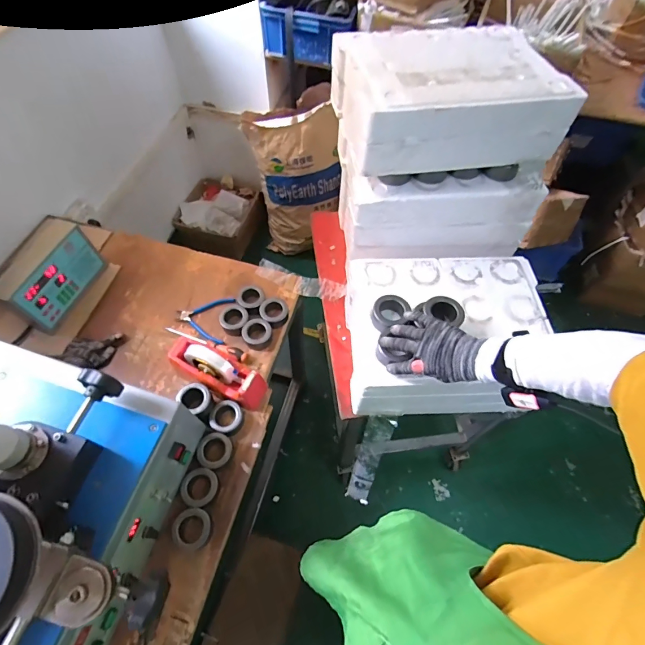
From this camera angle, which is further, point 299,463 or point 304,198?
point 304,198

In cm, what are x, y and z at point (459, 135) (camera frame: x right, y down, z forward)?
(23.4, -31.9, 64.2)

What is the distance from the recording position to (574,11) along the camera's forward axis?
1.152 metres

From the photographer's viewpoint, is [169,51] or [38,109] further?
[169,51]

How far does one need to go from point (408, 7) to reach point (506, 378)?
1178mm

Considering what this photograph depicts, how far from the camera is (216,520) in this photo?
719mm

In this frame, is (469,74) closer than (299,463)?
Yes

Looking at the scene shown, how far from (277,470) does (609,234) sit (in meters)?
1.692

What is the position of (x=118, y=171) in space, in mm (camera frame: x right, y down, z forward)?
(-715, -529, 1319)

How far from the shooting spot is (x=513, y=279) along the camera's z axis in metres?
0.763

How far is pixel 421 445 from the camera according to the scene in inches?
47.11

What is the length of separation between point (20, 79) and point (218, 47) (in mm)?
1049

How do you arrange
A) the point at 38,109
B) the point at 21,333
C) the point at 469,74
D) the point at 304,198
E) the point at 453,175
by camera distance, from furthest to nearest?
the point at 304,198
the point at 38,109
the point at 21,333
the point at 453,175
the point at 469,74

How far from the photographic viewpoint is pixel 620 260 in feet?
5.058

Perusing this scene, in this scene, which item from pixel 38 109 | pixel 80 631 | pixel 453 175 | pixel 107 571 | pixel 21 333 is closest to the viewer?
pixel 107 571

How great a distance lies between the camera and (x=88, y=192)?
1.211 metres

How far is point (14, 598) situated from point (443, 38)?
1004 mm

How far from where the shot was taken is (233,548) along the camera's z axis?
3.904 feet

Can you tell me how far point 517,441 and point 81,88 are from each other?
6.251 feet

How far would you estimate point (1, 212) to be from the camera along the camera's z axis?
3.219 ft

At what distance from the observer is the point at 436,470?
135.4 centimetres

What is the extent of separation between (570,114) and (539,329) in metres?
0.372

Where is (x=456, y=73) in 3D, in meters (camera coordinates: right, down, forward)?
(0.225, -0.416, 0.630)
